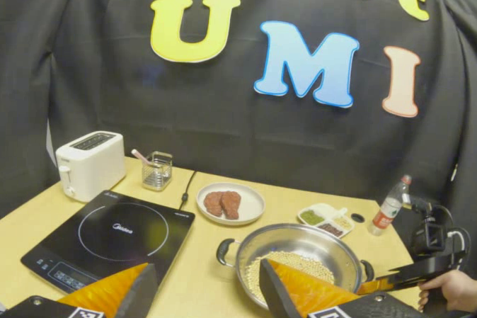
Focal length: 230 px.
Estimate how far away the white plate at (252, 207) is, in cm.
73.1
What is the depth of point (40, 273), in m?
0.277
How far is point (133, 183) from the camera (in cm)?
75.4
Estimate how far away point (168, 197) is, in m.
0.703
